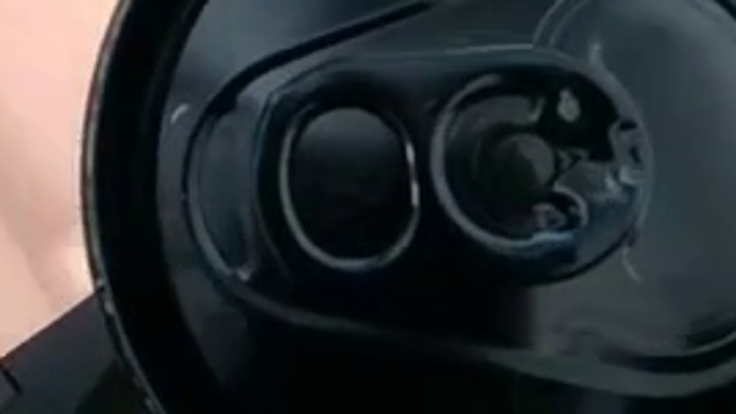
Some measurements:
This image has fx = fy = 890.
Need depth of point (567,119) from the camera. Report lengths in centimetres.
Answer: About 6.3cm.
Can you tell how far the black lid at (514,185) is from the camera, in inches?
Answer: About 2.5in.
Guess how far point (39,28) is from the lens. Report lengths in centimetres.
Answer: About 23.1cm.
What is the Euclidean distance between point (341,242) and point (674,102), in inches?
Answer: About 1.0in.
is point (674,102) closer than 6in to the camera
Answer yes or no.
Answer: Yes.
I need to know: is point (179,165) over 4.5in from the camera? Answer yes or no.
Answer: No.
